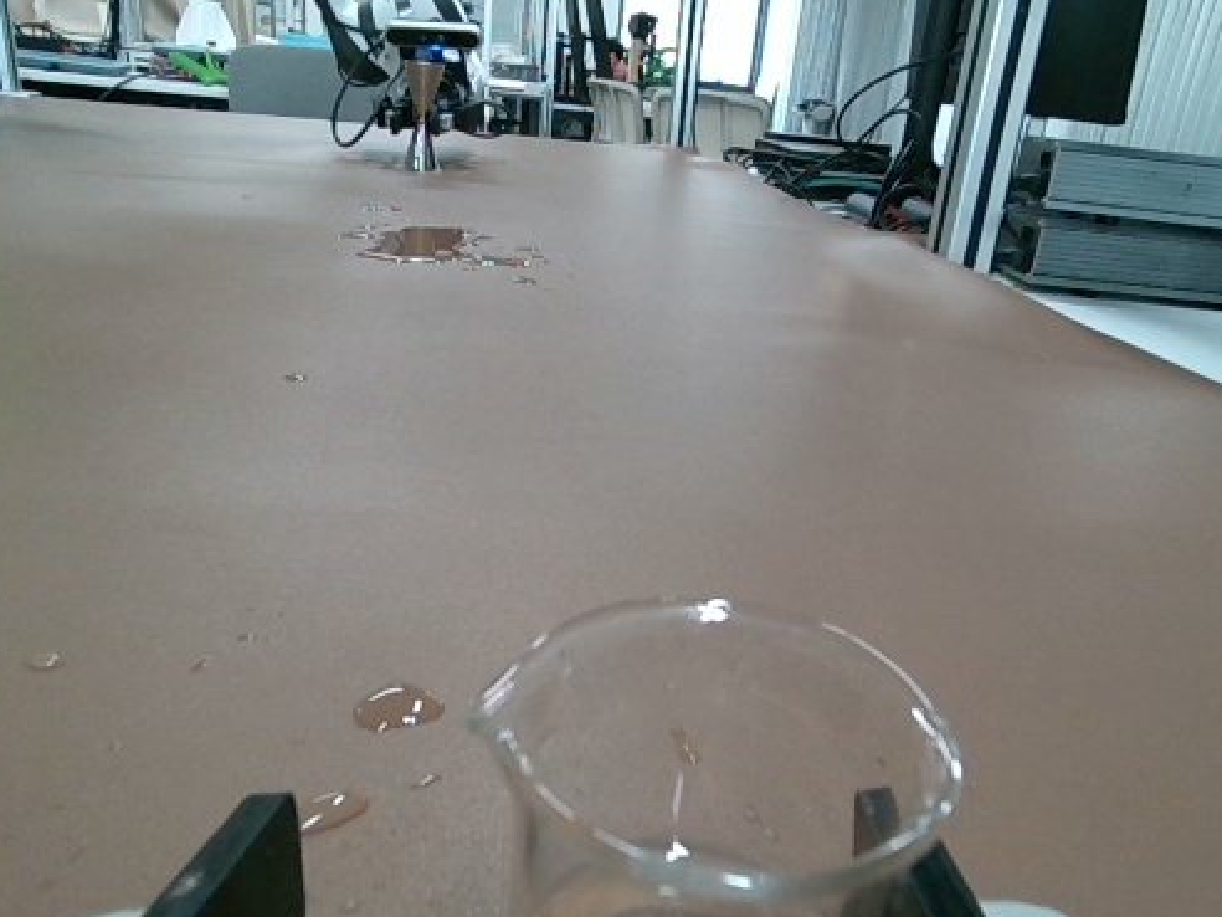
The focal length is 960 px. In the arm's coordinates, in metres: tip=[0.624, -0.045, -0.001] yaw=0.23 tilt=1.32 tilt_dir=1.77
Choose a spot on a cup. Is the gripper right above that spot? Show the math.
Cup: at (684, 746)
Where the gripper would land: (585, 808)
Gap right in the image: about 0.020 m
Gap up in the image: about 0.027 m
Image right, in the arm's axes = (cos(yaw), sin(yaw)) = (cos(0.23), sin(0.23)) = (0.974, 0.228)
Image up, in the arm's axes = (-sin(yaw), cos(yaw)) = (-0.228, 0.974)
Move = gap right * image right + gap up * image up = 0.020 * (0.974, 0.228) + 0.027 * (-0.228, 0.974) = (0.013, 0.031) m
Goal = tip + move = (0.624, -0.045) + (0.013, 0.031) = (0.637, -0.014) m
Distance to move = sqrt(0.013^2 + 0.031^2) = 0.034 m
Lined up (within 0.02 m)? 0.034 >= 0.02, so no
